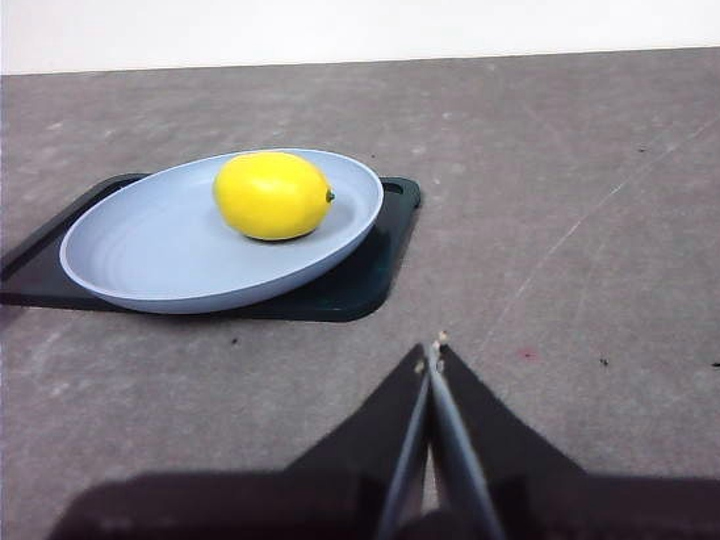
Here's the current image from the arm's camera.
Input: Measured side to side, is the yellow lemon seen at <272, 195> larger than 15 cm? Reply YES or NO.
Output: NO.
Input: Measure how far the yellow lemon seen at <272, 195> and the black tray seen at <368, 276> are from each other. Answer in centimeters. Digits only.
Output: 7.6
Input: I'd like the distance from the camera to the light blue plate seen at <145, 260>. Answer in centimeters. Digits only.
Output: 38.3
Input: Camera-to-black tray seen at <368, 276> range in centimeters? Digits only.
Output: 36.1
